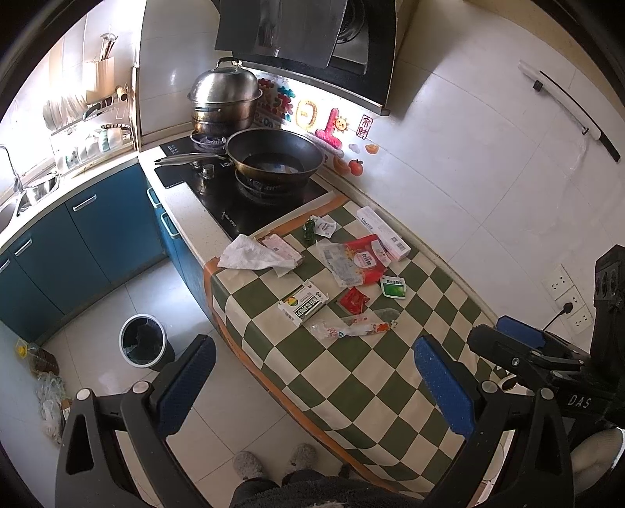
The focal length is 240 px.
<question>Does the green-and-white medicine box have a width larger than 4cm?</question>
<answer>yes</answer>
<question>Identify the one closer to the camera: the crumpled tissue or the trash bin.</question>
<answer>the crumpled tissue</answer>
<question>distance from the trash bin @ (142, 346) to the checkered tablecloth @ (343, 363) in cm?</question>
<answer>99.3cm</answer>
